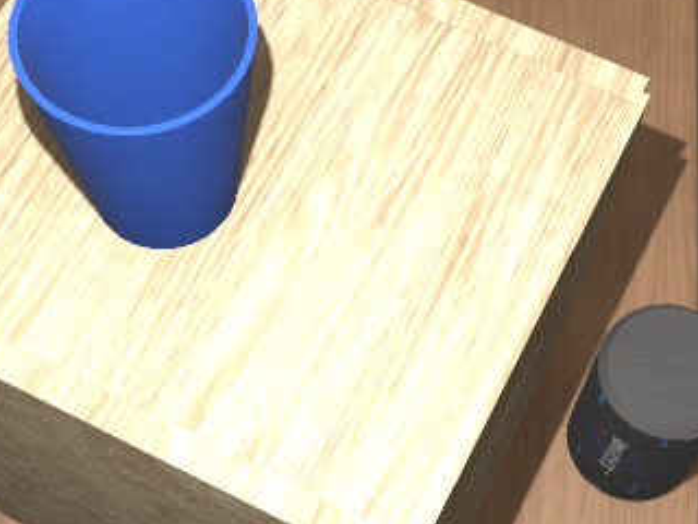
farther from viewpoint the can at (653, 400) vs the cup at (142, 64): the can
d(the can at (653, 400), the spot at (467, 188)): 198mm
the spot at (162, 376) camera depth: 523mm
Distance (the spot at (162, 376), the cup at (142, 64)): 118mm
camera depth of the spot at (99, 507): 635mm
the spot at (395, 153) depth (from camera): 568mm
